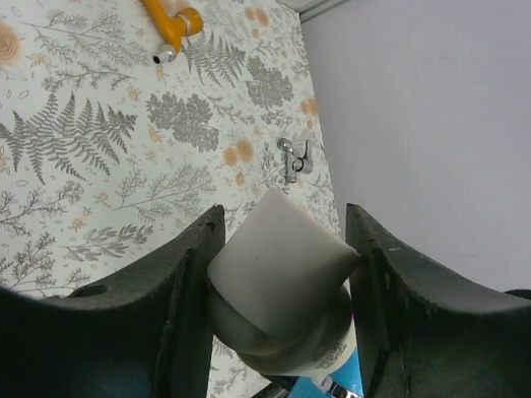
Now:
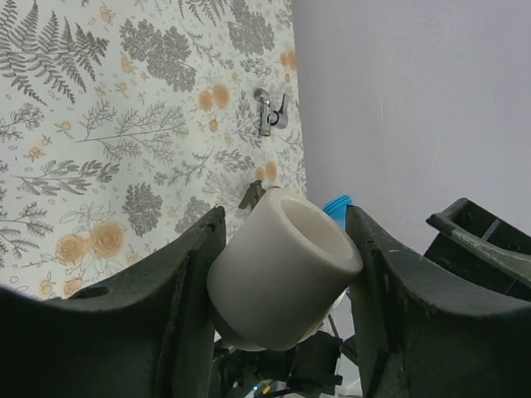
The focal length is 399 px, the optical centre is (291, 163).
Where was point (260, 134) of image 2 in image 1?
[287, 181]
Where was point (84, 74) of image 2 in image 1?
[117, 148]
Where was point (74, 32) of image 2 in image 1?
[106, 113]
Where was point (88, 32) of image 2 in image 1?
[119, 111]
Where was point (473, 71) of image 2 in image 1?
[492, 96]
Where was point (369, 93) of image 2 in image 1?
[391, 129]
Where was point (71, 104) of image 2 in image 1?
[107, 176]
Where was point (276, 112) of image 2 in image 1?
[300, 158]
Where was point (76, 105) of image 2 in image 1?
[111, 176]
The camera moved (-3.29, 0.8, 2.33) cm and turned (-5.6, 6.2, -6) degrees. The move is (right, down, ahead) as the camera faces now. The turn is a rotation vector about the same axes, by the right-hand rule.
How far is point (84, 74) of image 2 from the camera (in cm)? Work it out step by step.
In image 1: (117, 148)
Lens distortion: small
With the camera's turn undone = (117, 148) rotated by (5.6, -6.2, 6) degrees = (65, 85)
Disparity in x = 65 - 84 = -19 px
Pixels from centre = 65 - 291 = -226 px
Depth = (focal length * move right - pixels from centre * move ahead) / disparity = (399 * (-3.29) - (-226) * 2.33) / (-19) = (-1312.71 - (-526.58)) / (-19) = -786.13 / (-19) = 41.4 cm
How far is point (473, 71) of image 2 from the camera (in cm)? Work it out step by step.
In image 1: (492, 96)
Lens distortion: small
With the camera's turn undone = (492, 96) rotated by (5.6, -6.2, 6) degrees = (451, 78)
Disparity in x = 451 - 473 = -22 px
Pixels from centre = 451 - 291 = 160 px
Depth = (focal length * move right - pixels from centre * move ahead) / disparity = (399 * (-3.29) - 160 * 2.33) / (-22) = (-1312.71 - 372.8) / (-22) = -1685.51 / (-22) = 76.6 cm
